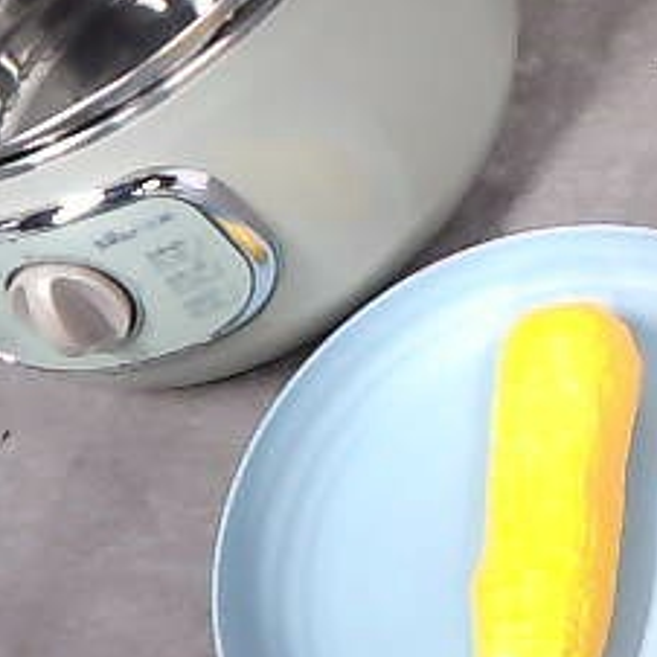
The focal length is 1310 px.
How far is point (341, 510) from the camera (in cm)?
41.6
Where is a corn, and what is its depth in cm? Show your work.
Pixel: (568, 379)
Opposite edges: (486, 522), (616, 539)
Span in the image = sqrt((616 - 486)^2 + (539 - 522)^2) = 131 px
True span ≈ 3.5 cm
Depth = focal length * true span / span in the image = 1310 * 3.5 / 131 = 35.0 cm
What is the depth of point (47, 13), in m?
0.53
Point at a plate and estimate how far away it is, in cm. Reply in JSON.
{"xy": [350, 539], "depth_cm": 40.9}
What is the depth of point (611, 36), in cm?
49.7
